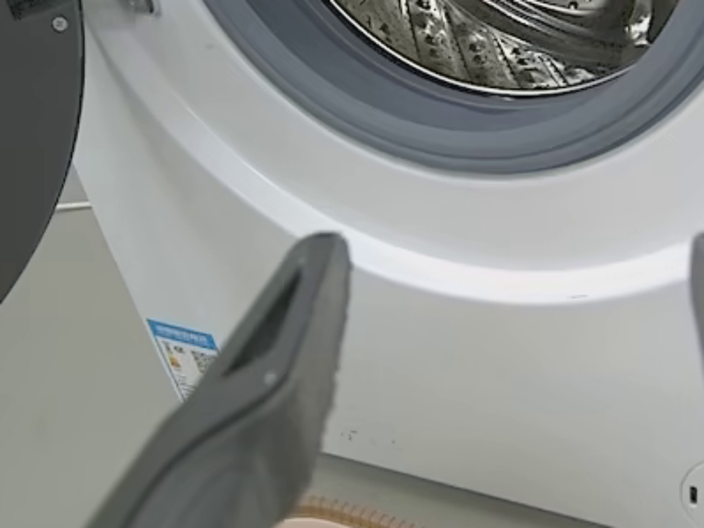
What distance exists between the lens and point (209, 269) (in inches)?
25.87

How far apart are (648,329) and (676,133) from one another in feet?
0.401

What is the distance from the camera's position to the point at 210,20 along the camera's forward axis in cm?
54.0

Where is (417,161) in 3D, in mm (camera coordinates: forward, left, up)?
(521, -38, 62)

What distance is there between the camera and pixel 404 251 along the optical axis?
0.566 metres

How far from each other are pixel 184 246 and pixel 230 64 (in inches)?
6.20

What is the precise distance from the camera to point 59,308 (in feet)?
3.515

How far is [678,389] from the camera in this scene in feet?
1.659

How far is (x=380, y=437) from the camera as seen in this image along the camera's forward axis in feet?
2.250

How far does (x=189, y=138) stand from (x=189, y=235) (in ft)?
0.267

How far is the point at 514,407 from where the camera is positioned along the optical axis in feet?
1.928

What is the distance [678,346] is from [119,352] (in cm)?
64.9

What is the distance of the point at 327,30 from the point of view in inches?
22.13

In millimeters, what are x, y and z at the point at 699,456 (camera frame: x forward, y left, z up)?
(530, -217, -122)

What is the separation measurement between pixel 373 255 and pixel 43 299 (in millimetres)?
643

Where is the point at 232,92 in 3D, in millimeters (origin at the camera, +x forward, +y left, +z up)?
(566, 75, 109)

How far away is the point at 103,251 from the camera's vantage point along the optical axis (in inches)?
45.40

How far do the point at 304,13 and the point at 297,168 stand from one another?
0.099 meters
